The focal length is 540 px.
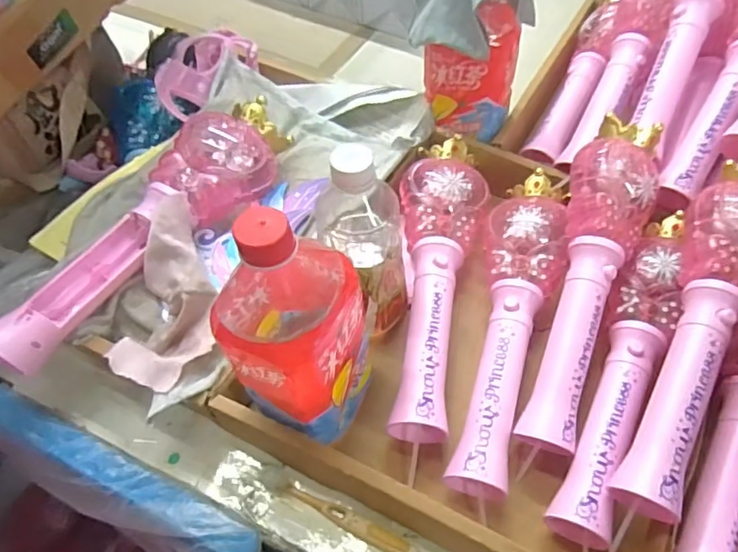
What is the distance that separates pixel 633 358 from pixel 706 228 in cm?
12.3

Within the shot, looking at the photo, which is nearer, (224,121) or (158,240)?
(158,240)

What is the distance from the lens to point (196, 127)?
0.529 m

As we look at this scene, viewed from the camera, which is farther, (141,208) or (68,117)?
(68,117)

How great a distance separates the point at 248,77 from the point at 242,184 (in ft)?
0.566

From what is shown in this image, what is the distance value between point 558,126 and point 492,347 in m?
0.303

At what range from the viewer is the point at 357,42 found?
2.555 ft

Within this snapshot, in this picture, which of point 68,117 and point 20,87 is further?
point 68,117

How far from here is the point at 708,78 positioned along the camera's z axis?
55.7 centimetres

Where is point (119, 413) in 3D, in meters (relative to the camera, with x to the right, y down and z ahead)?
(-0.208, 0.119, 0.484)

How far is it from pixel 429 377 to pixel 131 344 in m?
0.239

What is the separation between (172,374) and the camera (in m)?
0.424

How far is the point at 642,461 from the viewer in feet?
1.130

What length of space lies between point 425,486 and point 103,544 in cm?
51.9

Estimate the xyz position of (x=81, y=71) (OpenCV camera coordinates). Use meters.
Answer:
(-0.269, -0.193, 0.573)

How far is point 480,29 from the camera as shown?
1.629ft

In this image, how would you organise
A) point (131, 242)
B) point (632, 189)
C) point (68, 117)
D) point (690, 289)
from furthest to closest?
point (68, 117) > point (131, 242) > point (632, 189) > point (690, 289)

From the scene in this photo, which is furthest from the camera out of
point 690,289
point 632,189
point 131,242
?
point 131,242

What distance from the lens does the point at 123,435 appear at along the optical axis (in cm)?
47.1

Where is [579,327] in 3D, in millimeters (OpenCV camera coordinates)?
(177, 44, 426)

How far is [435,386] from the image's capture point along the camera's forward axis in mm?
424

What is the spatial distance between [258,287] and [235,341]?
68 mm

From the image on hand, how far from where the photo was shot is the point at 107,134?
636mm
